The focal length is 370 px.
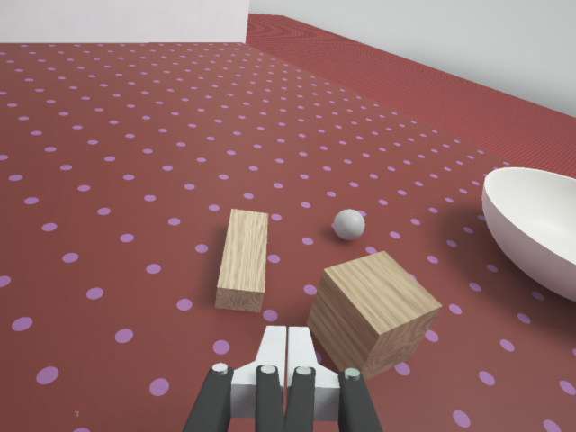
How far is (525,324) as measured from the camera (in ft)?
0.959

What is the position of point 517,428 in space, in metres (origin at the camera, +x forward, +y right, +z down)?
(0.220, 0.134, 0.125)

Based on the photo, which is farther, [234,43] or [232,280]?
[234,43]

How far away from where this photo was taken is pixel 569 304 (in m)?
0.322

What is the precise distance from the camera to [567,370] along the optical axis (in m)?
0.262

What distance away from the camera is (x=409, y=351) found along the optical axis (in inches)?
9.35

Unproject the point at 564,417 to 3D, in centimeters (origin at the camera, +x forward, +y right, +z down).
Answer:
(23.2, 17.1, 12.4)

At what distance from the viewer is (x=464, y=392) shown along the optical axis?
0.765 ft

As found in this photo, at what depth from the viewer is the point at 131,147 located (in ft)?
1.339

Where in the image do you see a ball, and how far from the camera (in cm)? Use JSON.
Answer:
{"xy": [348, 224], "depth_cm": 32.2}

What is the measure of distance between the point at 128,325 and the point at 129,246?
2.93 inches

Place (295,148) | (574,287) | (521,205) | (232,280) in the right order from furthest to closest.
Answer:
1. (295,148)
2. (521,205)
3. (574,287)
4. (232,280)

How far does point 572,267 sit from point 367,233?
0.157m

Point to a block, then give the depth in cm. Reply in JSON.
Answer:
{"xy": [243, 263], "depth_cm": 26.3}

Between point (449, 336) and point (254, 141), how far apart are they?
0.317m

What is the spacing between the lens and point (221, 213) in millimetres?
339

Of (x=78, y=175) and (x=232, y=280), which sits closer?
(x=232, y=280)

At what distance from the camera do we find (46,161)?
1.171 feet

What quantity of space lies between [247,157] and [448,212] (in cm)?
23.5
